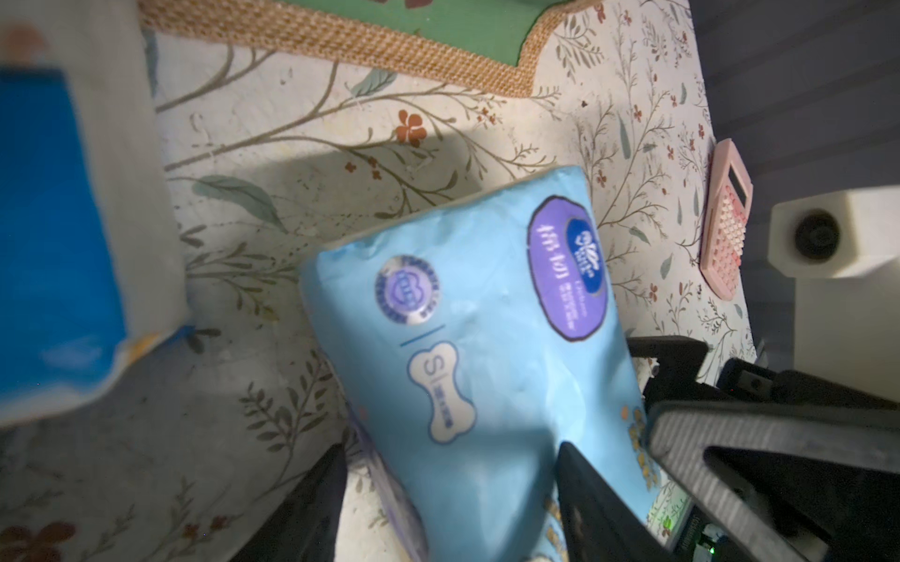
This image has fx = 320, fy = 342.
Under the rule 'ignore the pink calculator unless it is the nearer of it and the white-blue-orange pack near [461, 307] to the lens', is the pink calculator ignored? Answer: yes
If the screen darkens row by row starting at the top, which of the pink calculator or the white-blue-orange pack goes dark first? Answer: the pink calculator
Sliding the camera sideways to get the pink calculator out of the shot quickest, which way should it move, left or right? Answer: left
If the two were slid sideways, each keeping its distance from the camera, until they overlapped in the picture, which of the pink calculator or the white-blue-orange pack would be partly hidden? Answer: the pink calculator
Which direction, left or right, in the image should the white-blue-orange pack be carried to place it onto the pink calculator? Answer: right
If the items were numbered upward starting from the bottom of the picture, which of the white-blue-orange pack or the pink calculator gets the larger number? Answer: the pink calculator
